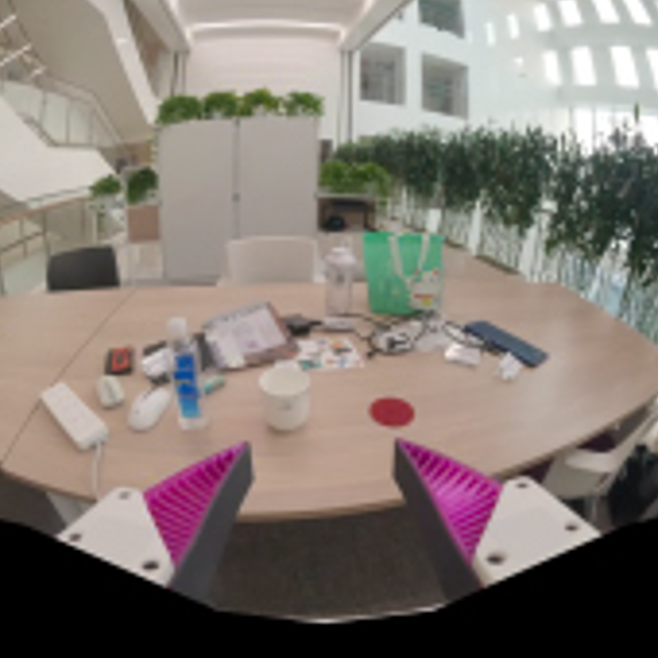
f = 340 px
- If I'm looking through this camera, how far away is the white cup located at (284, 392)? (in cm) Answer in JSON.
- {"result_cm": 55.6}
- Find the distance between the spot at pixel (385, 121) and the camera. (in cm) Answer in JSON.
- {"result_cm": 628.9}
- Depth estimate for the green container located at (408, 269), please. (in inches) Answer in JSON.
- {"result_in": 40.4}
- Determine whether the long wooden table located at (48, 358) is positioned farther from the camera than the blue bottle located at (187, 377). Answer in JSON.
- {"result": true}
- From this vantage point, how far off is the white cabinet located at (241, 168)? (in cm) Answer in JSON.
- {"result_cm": 281.7}
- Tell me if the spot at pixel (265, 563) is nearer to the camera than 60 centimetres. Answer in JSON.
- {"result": false}
